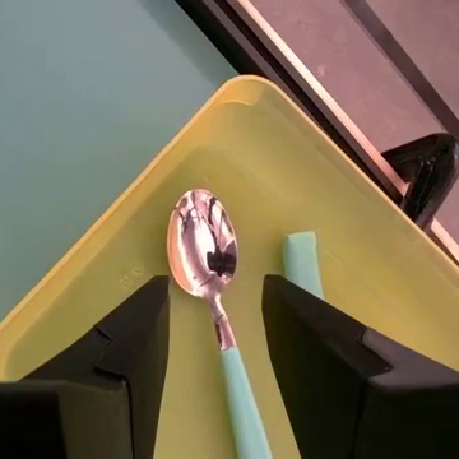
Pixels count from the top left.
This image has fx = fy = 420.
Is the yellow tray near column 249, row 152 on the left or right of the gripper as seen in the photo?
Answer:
Easy: right.
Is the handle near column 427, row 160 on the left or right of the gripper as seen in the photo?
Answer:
Easy: right.
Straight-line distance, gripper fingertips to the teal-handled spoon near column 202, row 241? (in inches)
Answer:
Close to 3.0 in.
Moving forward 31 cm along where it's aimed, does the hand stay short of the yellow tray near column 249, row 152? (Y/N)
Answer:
N
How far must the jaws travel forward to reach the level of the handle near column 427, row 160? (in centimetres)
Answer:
That'd be 15.6 cm.
